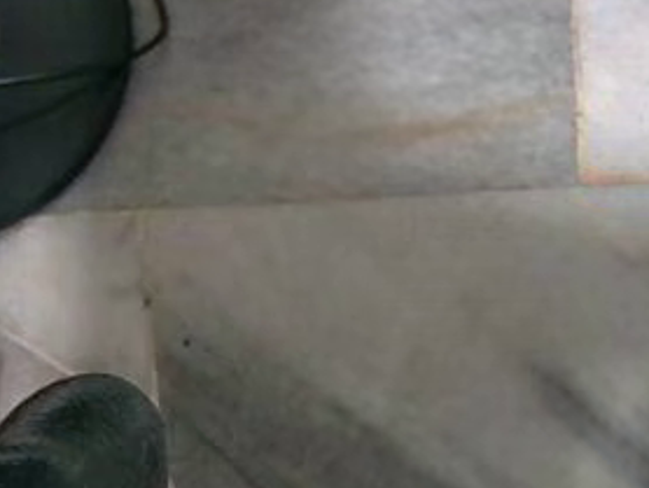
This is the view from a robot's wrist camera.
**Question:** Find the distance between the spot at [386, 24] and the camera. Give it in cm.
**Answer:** 71.5 centimetres

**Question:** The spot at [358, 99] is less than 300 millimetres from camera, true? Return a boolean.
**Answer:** false

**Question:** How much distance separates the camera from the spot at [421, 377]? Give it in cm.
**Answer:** 65.3 centimetres

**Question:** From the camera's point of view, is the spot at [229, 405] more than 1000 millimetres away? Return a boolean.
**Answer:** false

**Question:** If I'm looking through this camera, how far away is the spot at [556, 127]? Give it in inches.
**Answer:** 27.1 inches

